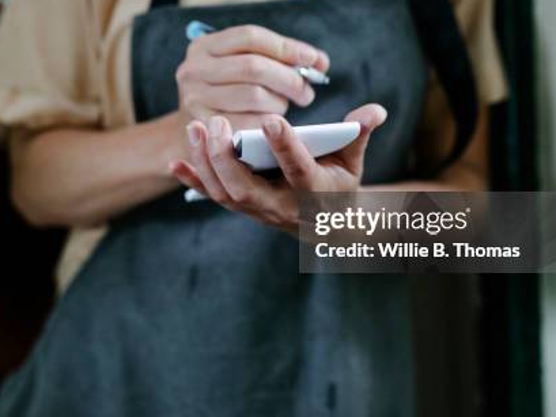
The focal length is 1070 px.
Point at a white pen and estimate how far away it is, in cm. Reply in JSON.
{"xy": [302, 71], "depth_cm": 81.5}
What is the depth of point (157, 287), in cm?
99.9
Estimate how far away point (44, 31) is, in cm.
99.7
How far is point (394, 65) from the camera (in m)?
0.951
